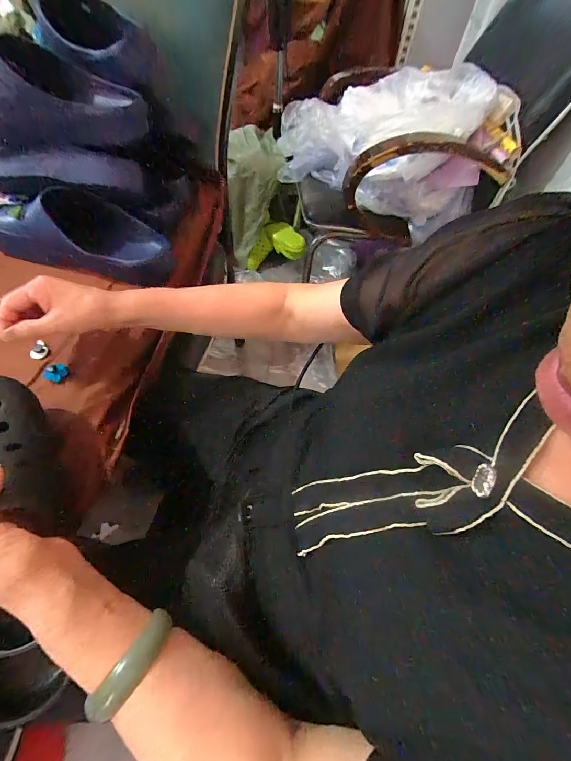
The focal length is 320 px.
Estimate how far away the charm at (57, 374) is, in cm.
38.6
